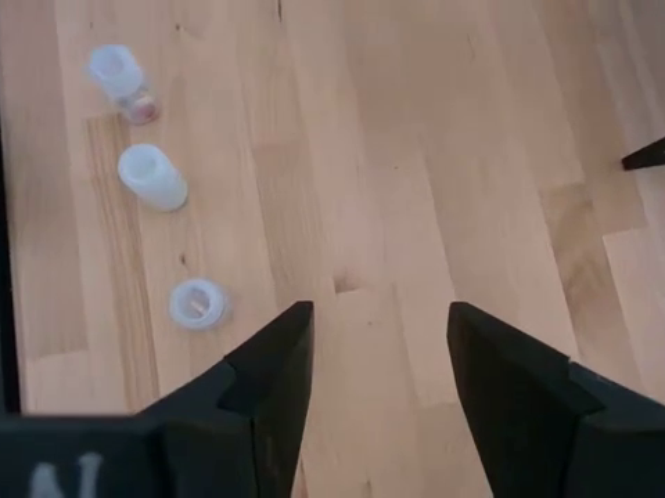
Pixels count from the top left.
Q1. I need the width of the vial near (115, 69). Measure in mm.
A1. The vial near (115, 69) measures 30 mm across.

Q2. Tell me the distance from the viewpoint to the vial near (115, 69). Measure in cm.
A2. The z-distance from the camera to the vial near (115, 69) is 30.7 cm.

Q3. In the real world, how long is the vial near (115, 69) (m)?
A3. In the real world, the longest dimension of the vial near (115, 69) is about 0.065 m.

